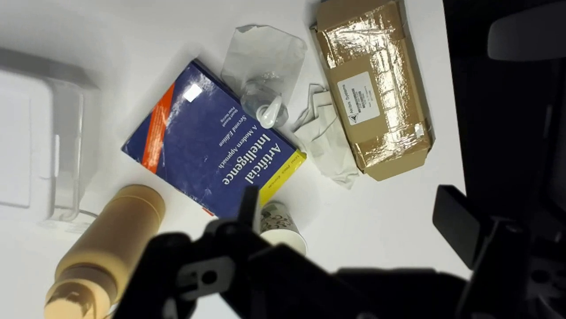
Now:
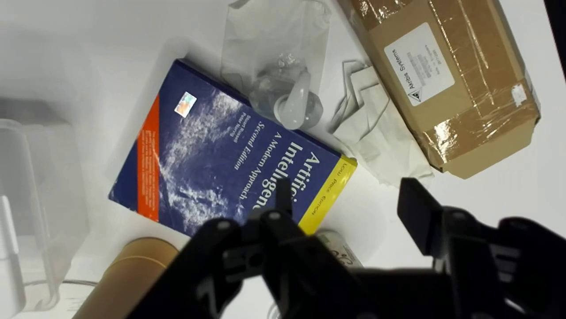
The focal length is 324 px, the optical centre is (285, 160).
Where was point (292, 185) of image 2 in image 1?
[258, 164]
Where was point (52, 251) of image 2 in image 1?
[79, 180]
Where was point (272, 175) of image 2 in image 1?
[245, 154]
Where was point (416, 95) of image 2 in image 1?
[354, 117]
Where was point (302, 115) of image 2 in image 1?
[274, 120]
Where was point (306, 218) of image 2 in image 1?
[263, 189]
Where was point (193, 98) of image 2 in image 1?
[199, 90]
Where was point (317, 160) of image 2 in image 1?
[279, 150]
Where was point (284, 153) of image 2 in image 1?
[257, 140]
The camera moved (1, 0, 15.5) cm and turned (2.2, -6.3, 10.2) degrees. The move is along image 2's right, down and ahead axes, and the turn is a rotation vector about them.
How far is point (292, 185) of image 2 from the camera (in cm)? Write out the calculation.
In image 1: (258, 164)
Lens distortion: small
With the camera's turn undone = (258, 164) rotated by (-2.2, 6.3, -10.2) degrees = (296, 178)
Parallax in y = 178 - 185 = -7 px, too small to triangulate
Estimated depth ≈ 39.5 cm
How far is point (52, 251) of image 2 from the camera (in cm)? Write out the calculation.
In image 1: (79, 180)
Lens distortion: small
With the camera's turn undone = (79, 180) rotated by (-2.2, 6.3, -10.2) degrees = (132, 222)
Parallax in x = 132 - 52 = 80 px
Pixels from centre = 132 - 285 = -153 px
Depth = (focal length · move right - pixels from centre · move ahead) / parallax = (324 · 1 - (-153) · 15.5) / 80 = (324 - (-2371.5)) / 80 = 2695.5 / 80 = 33.7 cm
